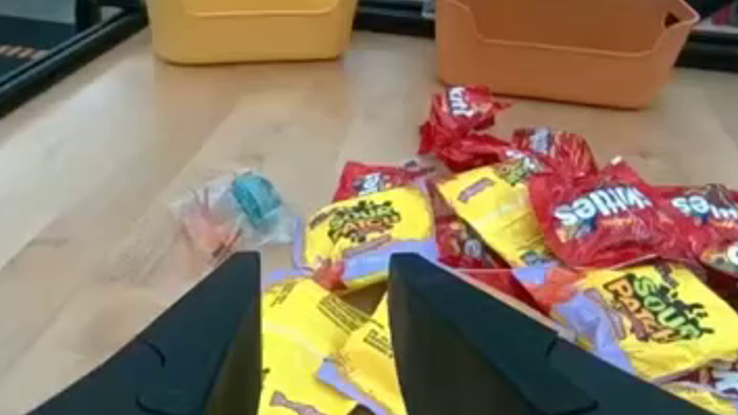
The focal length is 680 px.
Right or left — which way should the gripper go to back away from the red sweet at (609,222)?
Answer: left
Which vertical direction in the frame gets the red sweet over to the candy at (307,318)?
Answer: down
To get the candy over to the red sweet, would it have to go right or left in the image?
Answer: right
